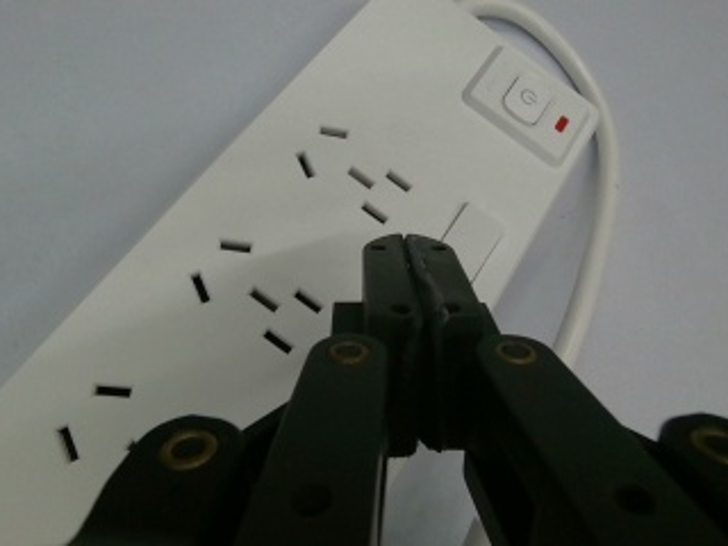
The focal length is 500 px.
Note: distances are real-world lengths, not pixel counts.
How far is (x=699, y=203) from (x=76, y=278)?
229 mm

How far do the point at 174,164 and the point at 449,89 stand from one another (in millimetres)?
91

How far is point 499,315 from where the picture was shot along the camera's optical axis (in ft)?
0.549

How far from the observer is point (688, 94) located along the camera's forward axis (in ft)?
0.704

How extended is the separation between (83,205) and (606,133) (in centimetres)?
18.4

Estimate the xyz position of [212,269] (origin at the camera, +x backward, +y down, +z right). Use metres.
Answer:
(-0.127, -0.001, -0.039)

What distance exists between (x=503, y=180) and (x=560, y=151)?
2.3cm

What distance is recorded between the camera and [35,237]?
0.143m

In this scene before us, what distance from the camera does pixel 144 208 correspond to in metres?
0.152

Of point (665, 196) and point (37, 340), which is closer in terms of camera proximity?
point (37, 340)

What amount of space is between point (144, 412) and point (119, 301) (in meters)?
0.027

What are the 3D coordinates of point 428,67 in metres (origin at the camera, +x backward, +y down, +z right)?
(-0.158, -0.066, 0.021)

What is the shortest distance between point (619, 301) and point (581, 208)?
0.123ft

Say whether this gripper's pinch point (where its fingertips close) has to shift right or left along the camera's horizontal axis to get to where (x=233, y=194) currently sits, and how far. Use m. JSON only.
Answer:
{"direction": "left", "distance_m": 0.047}

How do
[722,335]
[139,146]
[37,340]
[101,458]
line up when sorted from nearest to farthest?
1. [101,458]
2. [37,340]
3. [139,146]
4. [722,335]

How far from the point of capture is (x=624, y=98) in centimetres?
20.6

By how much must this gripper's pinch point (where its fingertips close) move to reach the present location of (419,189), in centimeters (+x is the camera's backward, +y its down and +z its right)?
(-3.3, -2.6, 0.5)

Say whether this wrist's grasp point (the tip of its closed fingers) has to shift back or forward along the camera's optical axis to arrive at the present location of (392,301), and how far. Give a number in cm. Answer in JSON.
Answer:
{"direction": "back", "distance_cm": 2.8}

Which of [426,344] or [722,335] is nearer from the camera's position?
[426,344]

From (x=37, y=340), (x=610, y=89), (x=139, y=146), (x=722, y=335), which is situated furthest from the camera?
(x=610, y=89)

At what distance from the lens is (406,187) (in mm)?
144

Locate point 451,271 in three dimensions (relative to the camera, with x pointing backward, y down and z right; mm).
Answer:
(-90, 0, 16)

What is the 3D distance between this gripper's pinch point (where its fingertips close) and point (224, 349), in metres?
0.050

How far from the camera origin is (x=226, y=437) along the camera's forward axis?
6.1 cm

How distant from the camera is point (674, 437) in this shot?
5.9 centimetres

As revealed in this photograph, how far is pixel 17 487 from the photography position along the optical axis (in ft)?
0.345

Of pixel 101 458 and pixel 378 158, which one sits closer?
pixel 101 458
